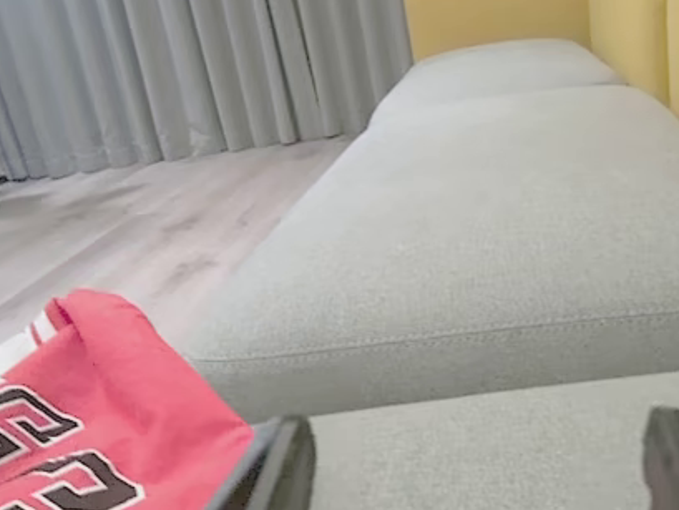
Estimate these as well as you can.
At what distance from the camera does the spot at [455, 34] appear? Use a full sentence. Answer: In camera coordinates, the spot at [455, 34] has a depth of 291cm.
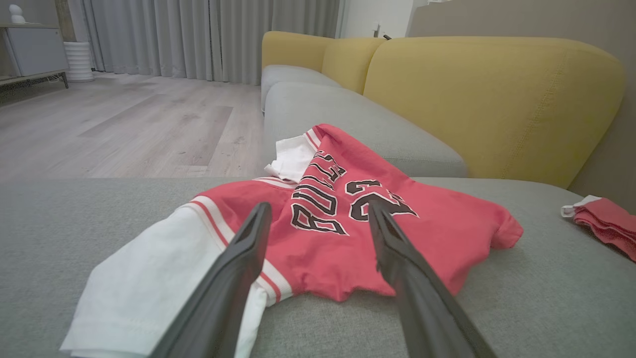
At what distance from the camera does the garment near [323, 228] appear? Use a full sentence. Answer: In camera coordinates, the garment near [323, 228] has a depth of 26cm.
